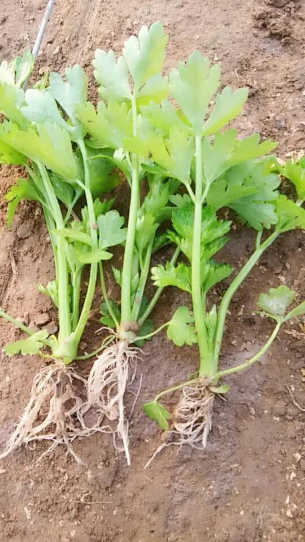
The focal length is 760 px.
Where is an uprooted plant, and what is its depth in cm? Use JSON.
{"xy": [142, 218], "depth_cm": 61.8}
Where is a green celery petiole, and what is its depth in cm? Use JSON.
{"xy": [196, 270], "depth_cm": 59.1}
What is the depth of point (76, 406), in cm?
61.9
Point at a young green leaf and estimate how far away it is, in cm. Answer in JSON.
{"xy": [194, 88], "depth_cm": 58.0}
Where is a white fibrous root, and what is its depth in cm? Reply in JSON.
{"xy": [112, 390], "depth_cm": 62.5}
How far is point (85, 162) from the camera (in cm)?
63.3
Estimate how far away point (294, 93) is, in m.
0.719
